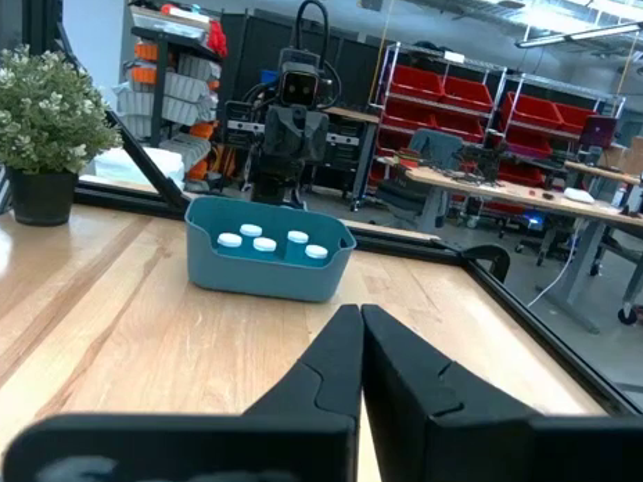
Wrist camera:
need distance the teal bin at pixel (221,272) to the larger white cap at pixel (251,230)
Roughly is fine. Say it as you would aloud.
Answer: seventy-five millimetres
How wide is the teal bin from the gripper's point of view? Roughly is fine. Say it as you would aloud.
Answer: one hundred eighty-three millimetres
